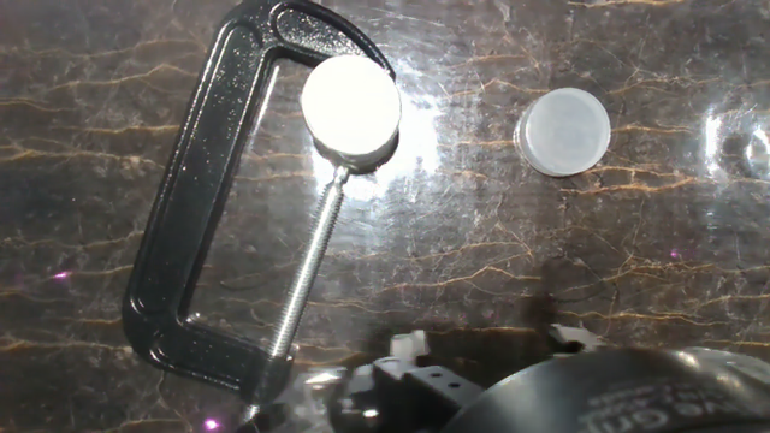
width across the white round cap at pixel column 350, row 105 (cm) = 6.3
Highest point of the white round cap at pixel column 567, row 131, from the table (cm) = 1.9
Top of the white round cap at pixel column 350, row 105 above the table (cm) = 7.8
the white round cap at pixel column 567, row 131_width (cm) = 6.7
